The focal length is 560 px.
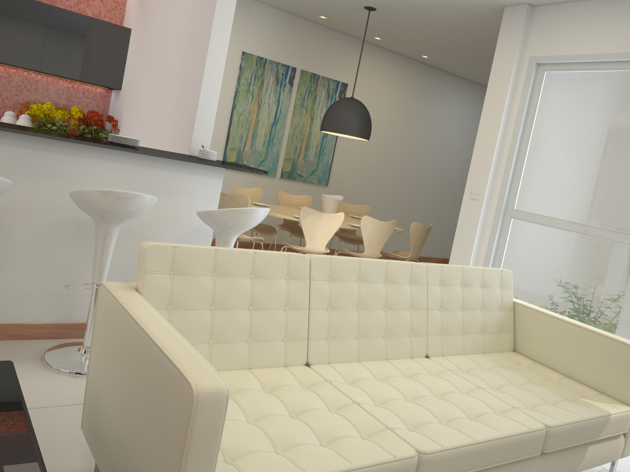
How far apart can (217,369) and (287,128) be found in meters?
5.66

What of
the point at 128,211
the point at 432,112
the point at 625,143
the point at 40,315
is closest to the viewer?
the point at 128,211

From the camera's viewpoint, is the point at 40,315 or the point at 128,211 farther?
the point at 40,315

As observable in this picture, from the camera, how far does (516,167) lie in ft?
17.4

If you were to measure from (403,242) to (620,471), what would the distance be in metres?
6.26

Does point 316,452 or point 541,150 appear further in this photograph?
point 541,150

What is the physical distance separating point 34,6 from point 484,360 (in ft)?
16.8

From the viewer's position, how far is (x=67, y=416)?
2.61 m

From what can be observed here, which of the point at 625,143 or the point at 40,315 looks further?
the point at 625,143

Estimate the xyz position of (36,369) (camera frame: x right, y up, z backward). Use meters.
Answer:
(-1.47, -0.70, -2.99)

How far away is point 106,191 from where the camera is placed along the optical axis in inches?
112

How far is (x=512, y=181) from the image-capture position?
17.5 feet

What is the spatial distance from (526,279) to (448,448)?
3.43m

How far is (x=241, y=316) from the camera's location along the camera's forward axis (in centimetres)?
238

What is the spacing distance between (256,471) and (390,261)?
146 cm

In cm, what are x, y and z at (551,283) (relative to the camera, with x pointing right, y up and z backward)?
(207, -42, -496)

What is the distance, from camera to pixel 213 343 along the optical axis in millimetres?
2304

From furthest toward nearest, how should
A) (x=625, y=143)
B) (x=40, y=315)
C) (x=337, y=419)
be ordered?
(x=625, y=143), (x=40, y=315), (x=337, y=419)

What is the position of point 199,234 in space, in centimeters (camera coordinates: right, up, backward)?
(-78, 1, -381)

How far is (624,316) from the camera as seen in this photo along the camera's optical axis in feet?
14.5

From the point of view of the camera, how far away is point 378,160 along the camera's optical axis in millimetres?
8637

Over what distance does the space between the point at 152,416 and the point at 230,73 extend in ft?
19.4

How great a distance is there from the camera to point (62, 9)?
17.8ft
